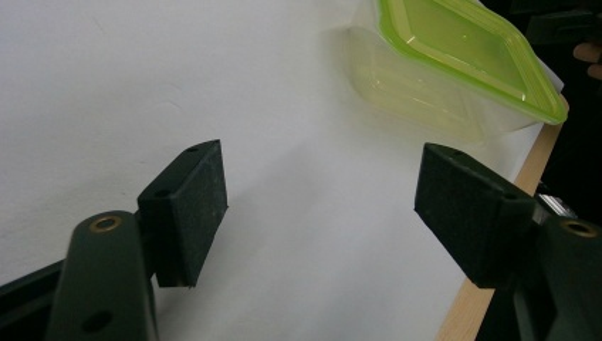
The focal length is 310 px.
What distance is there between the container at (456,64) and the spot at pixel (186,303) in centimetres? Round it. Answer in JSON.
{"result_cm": 18}
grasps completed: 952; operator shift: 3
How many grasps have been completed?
952 grasps have been completed.
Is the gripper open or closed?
It is open.
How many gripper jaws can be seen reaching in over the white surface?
Two gripper jaws can be seen.
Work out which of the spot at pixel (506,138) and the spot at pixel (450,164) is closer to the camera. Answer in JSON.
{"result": "spot at pixel (450,164)"}
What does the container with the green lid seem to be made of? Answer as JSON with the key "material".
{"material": "plastic"}
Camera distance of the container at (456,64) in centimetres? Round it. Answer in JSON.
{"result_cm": 17}
